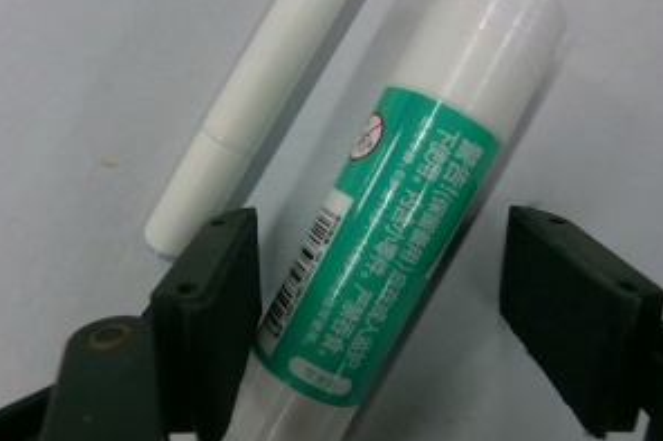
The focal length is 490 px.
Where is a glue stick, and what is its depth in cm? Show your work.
Position in the image: (469, 70)
Endpoints: (334, 183), (445, 245)
Apparent span = sqrt((445 - 334)^2 + (245 - 183)^2) = 127 px
True span ≈ 2.3 cm
Depth = focal length * true span / apparent span = 490 * 2.3 / 127 = 8.9 cm
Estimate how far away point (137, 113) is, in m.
0.115
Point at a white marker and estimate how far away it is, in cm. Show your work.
Position in the image: (231, 135)
Endpoints: (231, 74), (283, 104)
Apparent span = sqrt((283 - 231)^2 + (104 - 74)^2) = 60 px
True span ≈ 1.3 cm
Depth = focal length * true span / apparent span = 490 * 1.3 / 60 = 10.6 cm
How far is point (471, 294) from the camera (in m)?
0.108
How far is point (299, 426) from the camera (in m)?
0.089
